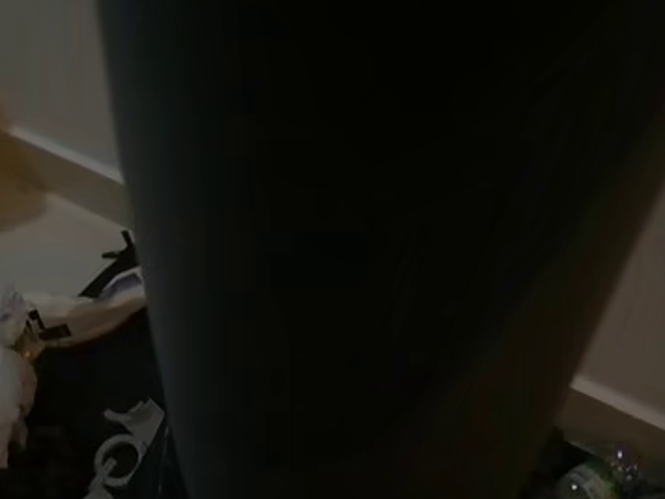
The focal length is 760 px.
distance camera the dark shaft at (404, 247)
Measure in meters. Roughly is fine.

Roughly 0.05 meters.

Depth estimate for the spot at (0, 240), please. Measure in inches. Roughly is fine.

Roughly 31 inches.

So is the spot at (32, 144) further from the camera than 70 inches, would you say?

No.

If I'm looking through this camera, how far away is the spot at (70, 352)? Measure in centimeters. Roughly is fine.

Roughly 69 centimeters.

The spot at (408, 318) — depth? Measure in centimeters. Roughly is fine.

Roughly 5 centimeters.

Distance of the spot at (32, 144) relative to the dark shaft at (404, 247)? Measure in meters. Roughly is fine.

Roughly 0.84 meters.

